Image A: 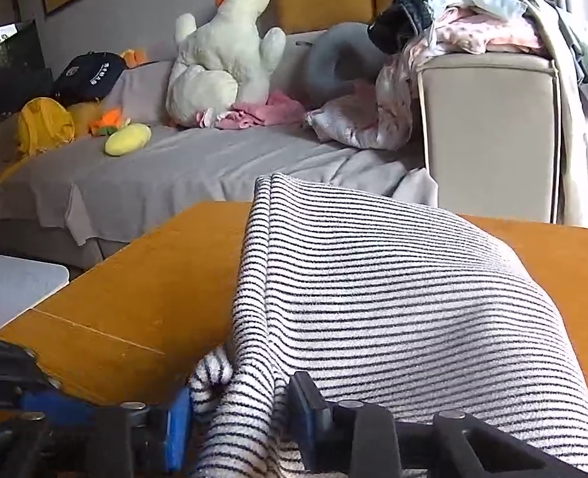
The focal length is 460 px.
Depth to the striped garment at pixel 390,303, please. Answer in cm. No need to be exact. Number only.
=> 17
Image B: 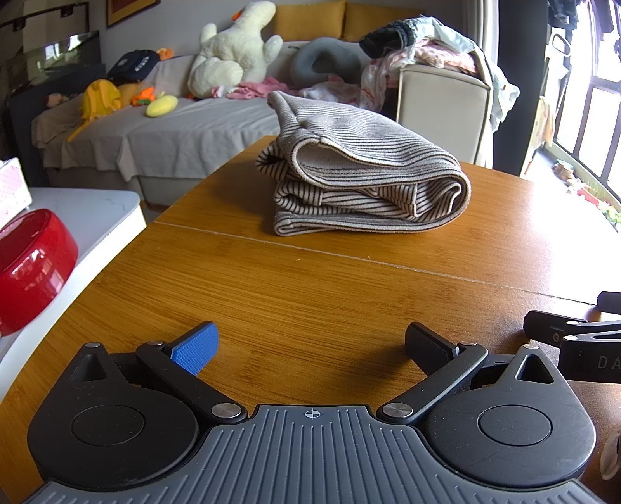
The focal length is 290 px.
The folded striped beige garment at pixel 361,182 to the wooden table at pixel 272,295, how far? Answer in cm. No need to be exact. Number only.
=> 10
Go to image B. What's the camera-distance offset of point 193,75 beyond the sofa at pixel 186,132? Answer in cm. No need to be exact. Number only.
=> 34
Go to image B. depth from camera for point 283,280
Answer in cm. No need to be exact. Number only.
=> 19
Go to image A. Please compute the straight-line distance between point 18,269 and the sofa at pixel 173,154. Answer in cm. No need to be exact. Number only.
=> 59
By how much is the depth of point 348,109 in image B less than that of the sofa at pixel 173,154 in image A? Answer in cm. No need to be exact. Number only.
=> 97
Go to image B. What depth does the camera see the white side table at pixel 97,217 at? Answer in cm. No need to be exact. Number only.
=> 47
